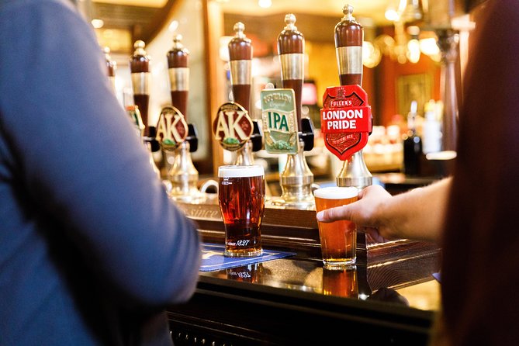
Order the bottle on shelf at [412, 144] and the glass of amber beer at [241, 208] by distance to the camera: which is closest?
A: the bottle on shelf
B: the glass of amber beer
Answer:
B
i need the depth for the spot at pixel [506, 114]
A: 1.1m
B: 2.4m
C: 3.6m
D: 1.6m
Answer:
A
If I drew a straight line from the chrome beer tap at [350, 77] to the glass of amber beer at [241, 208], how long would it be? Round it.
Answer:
0.3m
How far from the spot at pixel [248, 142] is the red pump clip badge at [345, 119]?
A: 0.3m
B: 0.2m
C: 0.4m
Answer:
A
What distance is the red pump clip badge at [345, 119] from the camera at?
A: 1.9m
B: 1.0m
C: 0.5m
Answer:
A
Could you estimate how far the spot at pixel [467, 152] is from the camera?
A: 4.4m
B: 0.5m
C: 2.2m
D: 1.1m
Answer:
D
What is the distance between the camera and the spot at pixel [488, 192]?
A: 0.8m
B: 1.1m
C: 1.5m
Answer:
B
